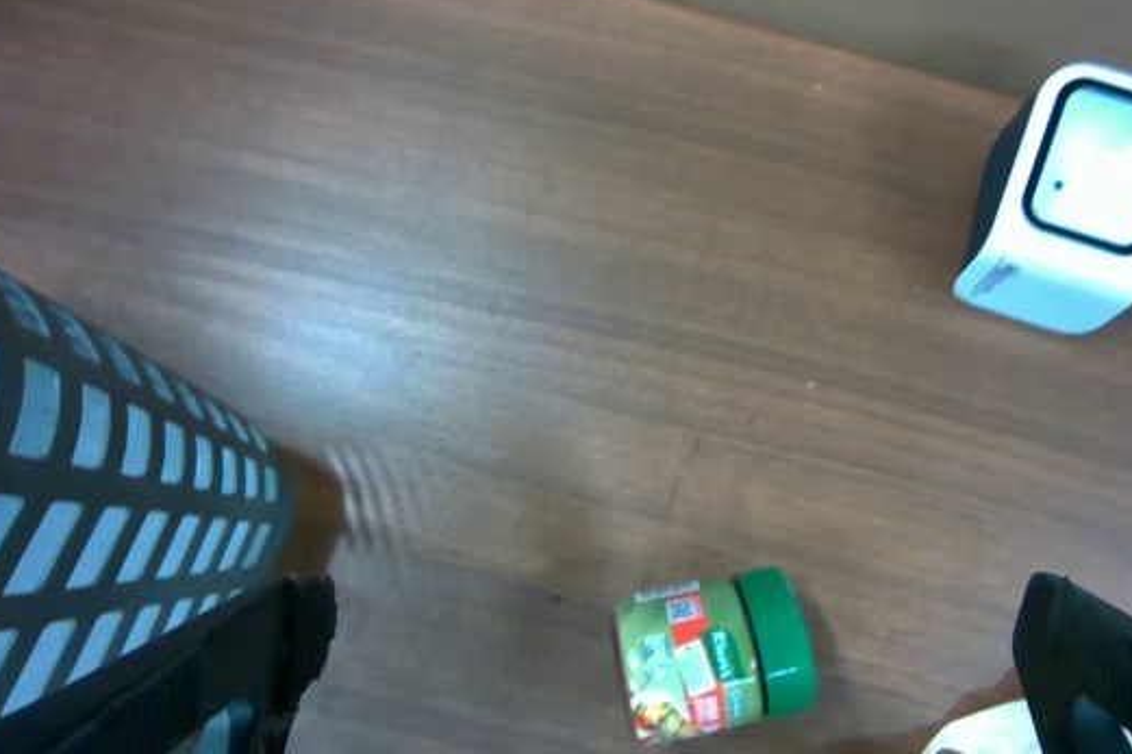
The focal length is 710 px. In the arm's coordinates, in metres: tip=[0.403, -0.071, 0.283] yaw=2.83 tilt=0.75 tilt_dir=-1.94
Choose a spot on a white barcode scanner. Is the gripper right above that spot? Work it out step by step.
White barcode scanner: pixel (1096, 146)
Where the gripper would land: (634, 586)
Offset right in the image ~ 0.240 m
Offset up in the image ~ 0.224 m
Image right, in the arm's axes = (cos(yaw), sin(yaw)) = (cos(2.83), sin(2.83)) = (-0.952, 0.307)
Image up, in the arm's axes = (-sin(yaw), cos(yaw)) = (-0.307, -0.952)
Move = offset right * image right + offset up * image up = 0.240 * (-0.952, 0.307) + 0.224 * (-0.307, -0.952) = (-0.297, -0.140) m
Target = tip + move = (0.403, -0.071) + (-0.297, -0.140) = (0.106, -0.211) m
Distance to move = sqrt((-0.297)**2 + (-0.140)**2) = 0.328 m
Lined up (within 0.02 m)? 0.328 >= 0.02, so no
